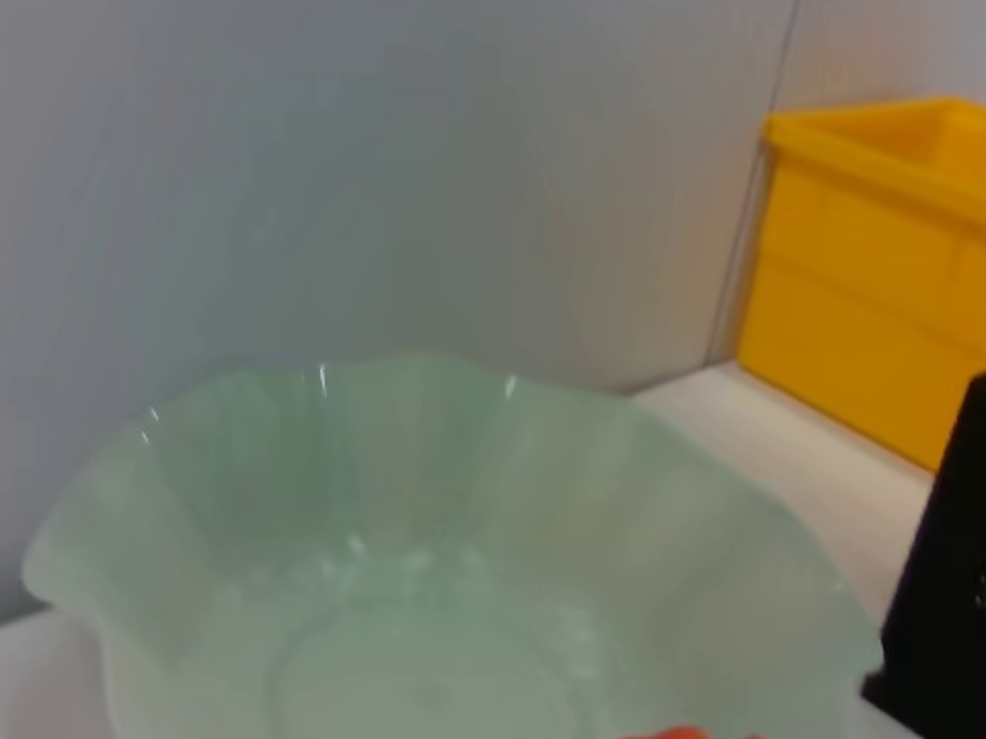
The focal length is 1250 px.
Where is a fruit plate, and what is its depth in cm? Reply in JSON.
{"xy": [403, 614], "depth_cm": 39.1}
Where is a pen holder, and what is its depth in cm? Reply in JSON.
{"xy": [982, 573], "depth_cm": 34.5}
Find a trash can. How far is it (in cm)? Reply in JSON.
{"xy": [896, 294], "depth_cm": 50.4}
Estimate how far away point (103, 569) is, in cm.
34.0
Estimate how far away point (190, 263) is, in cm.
37.7
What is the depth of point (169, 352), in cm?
38.5
